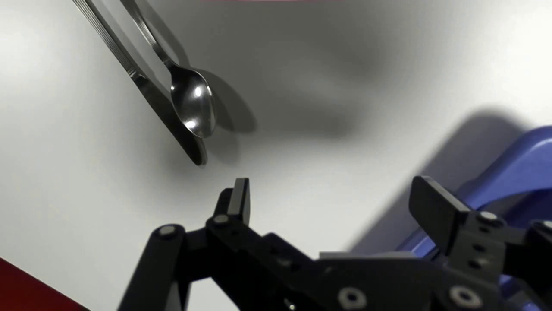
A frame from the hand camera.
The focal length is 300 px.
Along the depth axis, the flat white counter near (64, 150) lies beyond point (172, 40) by 2.8 inches.
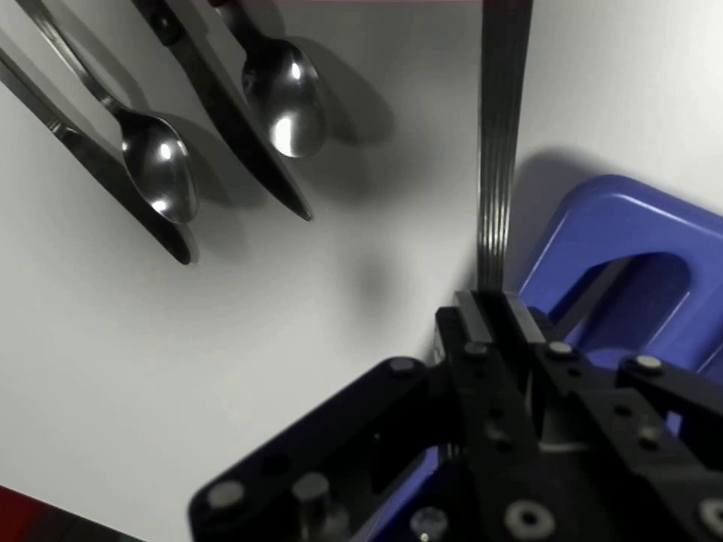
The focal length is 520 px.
Along the depth axis, the blue tray near (668, 226) lies beyond the silver fork near (498, 151) by 2.4 inches.
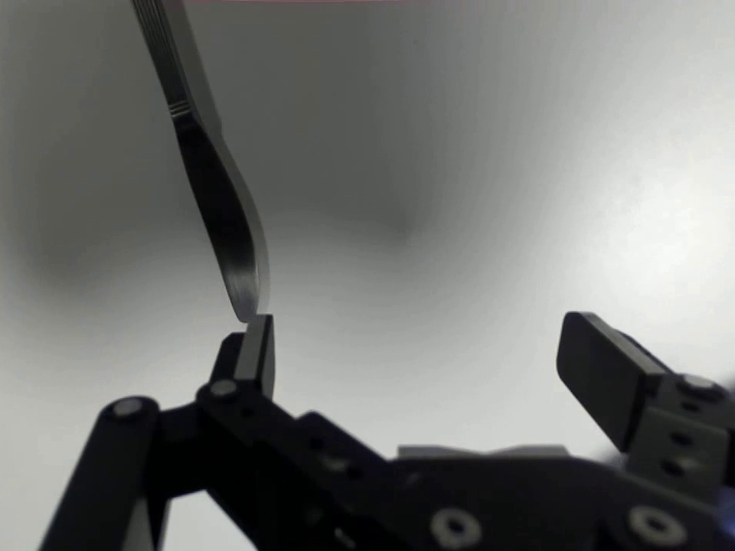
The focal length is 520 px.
Along the depth axis, point (351, 154) lies beyond point (355, 458) by 5.5 inches.
